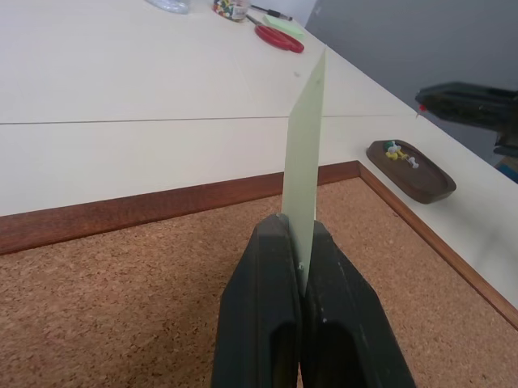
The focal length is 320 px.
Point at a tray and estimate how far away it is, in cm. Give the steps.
Location: (421, 180)
Edge pixels: (375, 140), (443, 198)
Apparent size = √((443 - 375)² + (198 - 140)²) = 89 px
Physical size ≈ 9.3 cm
Distance = focal length × physical size / apparent size = 320 × 9.3 / 89 = 33.4 cm
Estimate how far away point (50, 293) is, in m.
0.114
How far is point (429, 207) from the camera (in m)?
0.318
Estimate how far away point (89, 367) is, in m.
0.103
